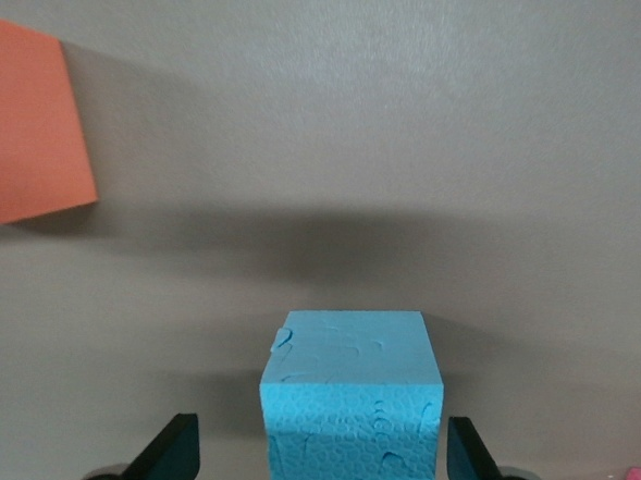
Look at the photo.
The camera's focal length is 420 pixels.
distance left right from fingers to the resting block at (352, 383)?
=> 1.1 cm right
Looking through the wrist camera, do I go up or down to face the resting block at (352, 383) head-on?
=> up
